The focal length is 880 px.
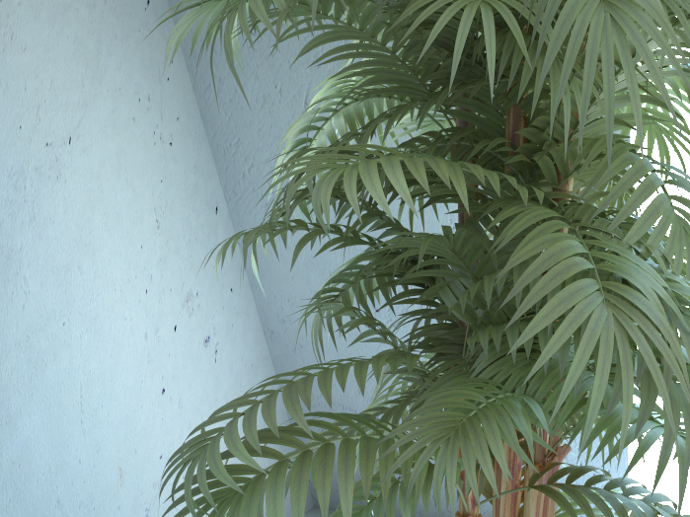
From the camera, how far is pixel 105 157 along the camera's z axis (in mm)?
2007

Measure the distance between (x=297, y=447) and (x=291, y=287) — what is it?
1.75 meters

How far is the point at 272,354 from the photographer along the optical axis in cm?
286

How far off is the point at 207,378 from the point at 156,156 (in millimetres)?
674

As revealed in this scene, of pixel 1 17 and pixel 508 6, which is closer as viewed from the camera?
pixel 508 6

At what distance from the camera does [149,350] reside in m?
2.22

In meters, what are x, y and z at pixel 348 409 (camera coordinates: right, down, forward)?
(0.01, 0.50, 2.90)

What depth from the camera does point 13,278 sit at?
1.76m

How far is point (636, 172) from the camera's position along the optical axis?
34.5 inches

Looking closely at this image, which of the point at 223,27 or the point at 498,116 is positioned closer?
the point at 498,116

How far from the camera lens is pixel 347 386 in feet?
9.28

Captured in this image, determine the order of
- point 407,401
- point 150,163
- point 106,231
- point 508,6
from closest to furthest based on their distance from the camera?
point 508,6, point 407,401, point 106,231, point 150,163

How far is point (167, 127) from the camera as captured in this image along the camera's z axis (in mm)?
2237

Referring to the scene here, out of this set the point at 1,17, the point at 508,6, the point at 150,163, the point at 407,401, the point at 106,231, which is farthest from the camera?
the point at 150,163

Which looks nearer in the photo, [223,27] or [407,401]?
[407,401]

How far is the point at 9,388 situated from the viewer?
69.5 inches

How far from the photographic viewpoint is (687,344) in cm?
73

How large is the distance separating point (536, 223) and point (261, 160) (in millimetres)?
1465

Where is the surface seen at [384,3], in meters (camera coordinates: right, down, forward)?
(0.06, -0.36, 1.24)

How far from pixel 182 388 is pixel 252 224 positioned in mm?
514

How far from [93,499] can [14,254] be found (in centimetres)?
64

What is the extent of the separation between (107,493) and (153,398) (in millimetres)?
267

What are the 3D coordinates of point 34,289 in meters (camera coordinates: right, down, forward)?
(-0.64, 0.06, 1.81)
